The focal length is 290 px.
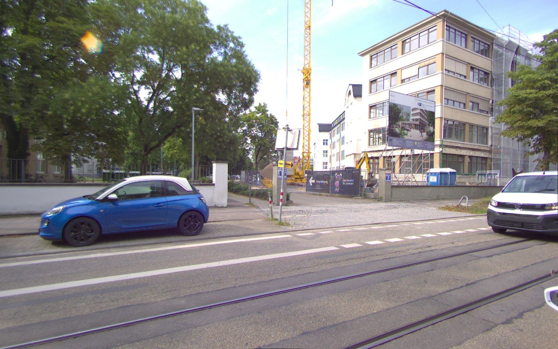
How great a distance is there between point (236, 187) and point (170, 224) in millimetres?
13315

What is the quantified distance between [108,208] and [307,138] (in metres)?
38.0

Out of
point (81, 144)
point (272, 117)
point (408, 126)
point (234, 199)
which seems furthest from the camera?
point (272, 117)

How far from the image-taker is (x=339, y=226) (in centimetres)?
880

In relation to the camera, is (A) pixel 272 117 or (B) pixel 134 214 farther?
(A) pixel 272 117

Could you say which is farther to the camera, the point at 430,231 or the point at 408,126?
the point at 408,126

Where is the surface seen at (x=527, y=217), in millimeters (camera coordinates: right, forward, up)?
(6788, 7868, -1070)

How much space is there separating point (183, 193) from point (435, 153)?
35910 millimetres

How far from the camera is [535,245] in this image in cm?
655

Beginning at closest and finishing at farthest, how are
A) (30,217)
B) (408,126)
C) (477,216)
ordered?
(30,217) < (477,216) < (408,126)

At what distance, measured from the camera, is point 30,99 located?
15.3 m

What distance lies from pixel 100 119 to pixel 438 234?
16386 millimetres

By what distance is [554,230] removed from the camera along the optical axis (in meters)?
8.35

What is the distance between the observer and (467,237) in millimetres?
7251

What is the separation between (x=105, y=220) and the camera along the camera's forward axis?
636cm

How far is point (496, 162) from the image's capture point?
132 feet

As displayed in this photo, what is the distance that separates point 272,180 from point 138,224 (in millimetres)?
7913

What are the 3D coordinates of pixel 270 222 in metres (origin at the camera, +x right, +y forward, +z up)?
(-0.35, 9.13, -1.40)

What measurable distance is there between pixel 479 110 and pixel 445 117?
7775 mm

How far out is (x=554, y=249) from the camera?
6140 mm

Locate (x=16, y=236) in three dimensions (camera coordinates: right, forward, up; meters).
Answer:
(-6.21, 6.72, -1.34)

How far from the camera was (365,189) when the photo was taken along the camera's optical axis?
20224 millimetres

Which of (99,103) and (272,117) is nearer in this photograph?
(99,103)
